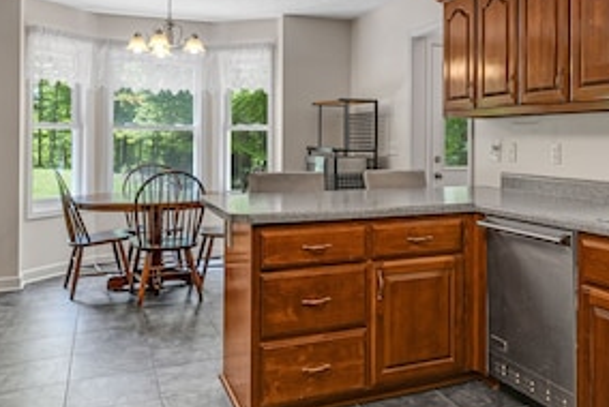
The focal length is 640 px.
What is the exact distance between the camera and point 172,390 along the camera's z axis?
125 inches

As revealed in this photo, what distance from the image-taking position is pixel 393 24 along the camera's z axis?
525cm

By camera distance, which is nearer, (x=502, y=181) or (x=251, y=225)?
(x=251, y=225)

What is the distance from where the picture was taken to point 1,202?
17.5ft

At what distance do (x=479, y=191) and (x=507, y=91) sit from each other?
69 centimetres

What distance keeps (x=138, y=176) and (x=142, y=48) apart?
58.7 inches

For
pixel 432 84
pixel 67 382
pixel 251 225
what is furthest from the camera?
pixel 432 84

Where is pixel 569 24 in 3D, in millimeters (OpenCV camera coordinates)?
(1225, -828, 2765)

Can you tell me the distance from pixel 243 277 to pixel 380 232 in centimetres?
61

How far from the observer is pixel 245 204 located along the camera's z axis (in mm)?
2963

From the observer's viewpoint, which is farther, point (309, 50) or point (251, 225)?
point (309, 50)

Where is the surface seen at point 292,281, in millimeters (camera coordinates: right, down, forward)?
(-33, 310, 2673)

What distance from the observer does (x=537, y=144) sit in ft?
11.6

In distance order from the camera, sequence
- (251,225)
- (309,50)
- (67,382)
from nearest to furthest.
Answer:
(251,225) → (67,382) → (309,50)

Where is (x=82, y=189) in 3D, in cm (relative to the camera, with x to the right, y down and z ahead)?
(-198, -16, 614)

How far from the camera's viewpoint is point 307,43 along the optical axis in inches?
237

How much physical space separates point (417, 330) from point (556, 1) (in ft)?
5.47

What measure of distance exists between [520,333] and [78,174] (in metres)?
4.59

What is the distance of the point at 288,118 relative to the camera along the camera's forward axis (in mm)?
6038

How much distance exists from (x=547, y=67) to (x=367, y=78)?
2.97 meters

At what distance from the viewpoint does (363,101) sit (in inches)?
219

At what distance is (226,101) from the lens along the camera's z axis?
650cm

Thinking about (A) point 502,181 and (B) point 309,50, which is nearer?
(A) point 502,181
